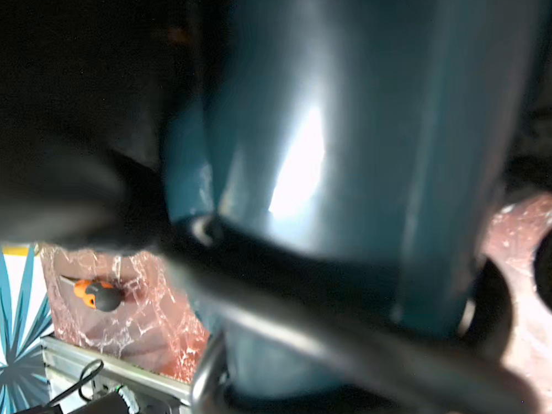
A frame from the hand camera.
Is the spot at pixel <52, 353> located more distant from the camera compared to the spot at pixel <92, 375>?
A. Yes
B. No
A
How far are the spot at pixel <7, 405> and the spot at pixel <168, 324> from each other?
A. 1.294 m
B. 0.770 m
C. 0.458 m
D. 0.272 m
C
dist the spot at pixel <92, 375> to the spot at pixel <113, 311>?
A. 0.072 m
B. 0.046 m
A
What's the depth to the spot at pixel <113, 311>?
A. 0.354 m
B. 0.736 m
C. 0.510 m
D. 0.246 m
C
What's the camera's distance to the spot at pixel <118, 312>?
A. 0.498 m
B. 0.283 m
A
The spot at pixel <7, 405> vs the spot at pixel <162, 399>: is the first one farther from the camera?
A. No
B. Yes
B
